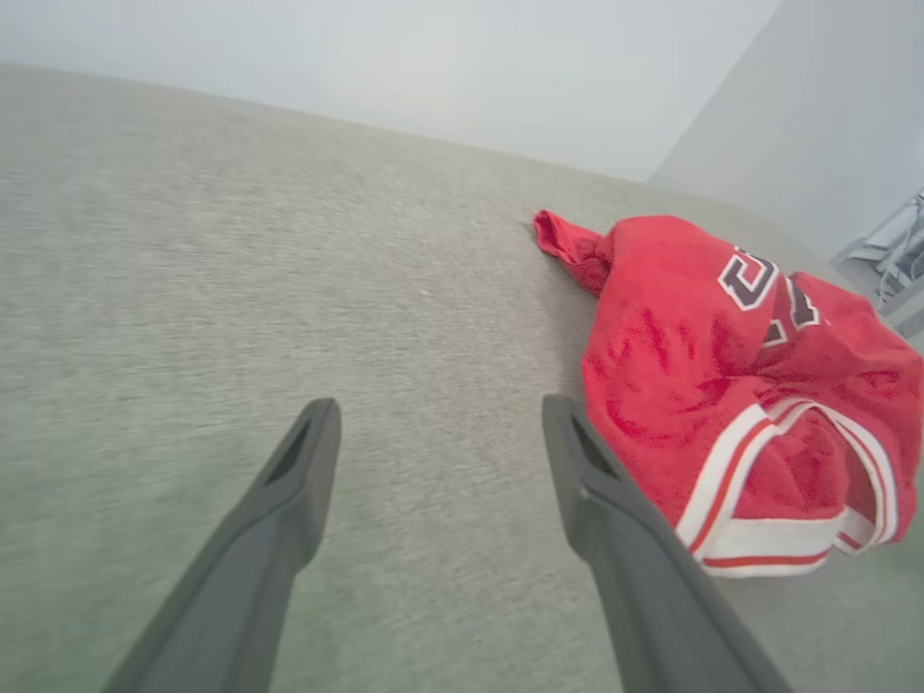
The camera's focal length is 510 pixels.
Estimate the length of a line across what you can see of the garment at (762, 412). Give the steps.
True span ≈ 14.8 cm
Endpoints: (711, 235), (808, 570)
Span in the image = √((808 - 711)² + (570 - 235)²) = 349 px
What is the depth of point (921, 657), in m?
0.200
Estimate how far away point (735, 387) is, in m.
0.200
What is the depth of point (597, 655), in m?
0.146
